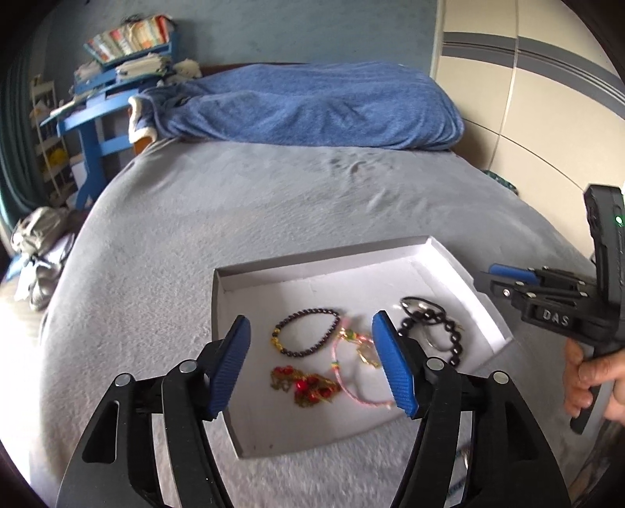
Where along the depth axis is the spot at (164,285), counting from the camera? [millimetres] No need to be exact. 260 millimetres
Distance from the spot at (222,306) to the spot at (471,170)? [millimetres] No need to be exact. 996 millimetres
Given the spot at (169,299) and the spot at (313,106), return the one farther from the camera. the spot at (313,106)
